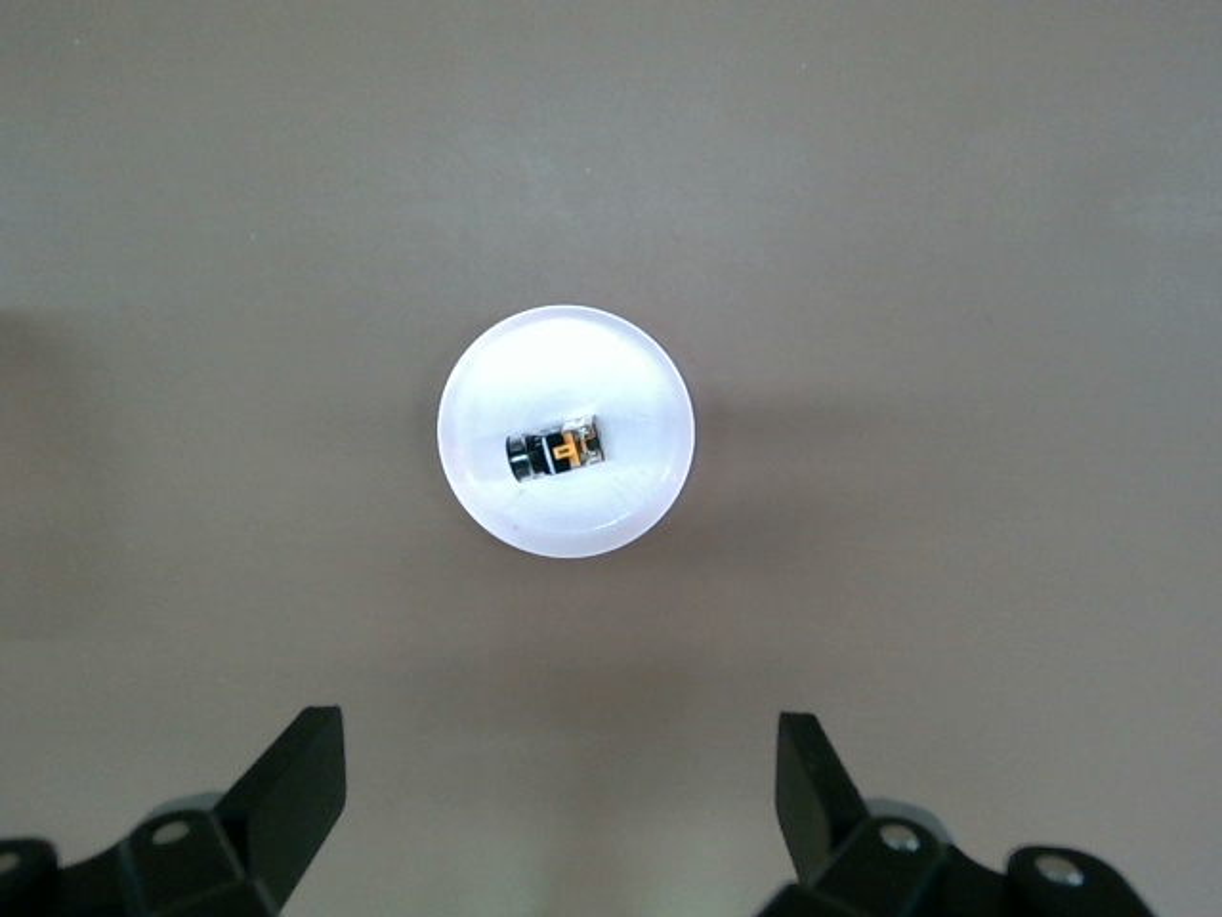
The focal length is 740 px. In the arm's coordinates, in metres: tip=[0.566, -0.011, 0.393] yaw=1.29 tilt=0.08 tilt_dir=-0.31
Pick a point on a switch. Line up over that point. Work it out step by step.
Switch: pixel (556, 453)
Where the gripper would land: (596, 445)
Gap right in the picture ≈ -0.027 m
Gap up in the picture ≈ -0.004 m
Picture right, in the arm's axes = (cos(yaw), sin(yaw)) = (cos(1.29), sin(1.29)) = (0.277, 0.961)
Picture up, in the arm's axes = (-sin(yaw), cos(yaw)) = (-0.961, 0.277)
Move = gap right · picture right + gap up · picture up = -0.027 · (0.277, 0.961) + (-0.004) · (-0.961, 0.277) = (-0.004, -0.027) m
Target = tip + move = (0.566, -0.011) + (-0.004, -0.027) = (0.562, -0.038) m
Distance to move = √((-0.004)² + (-0.027)²) = 0.027 m
Already lined up (within 0.02 m)? 0.027 ≥ 0.02, so no
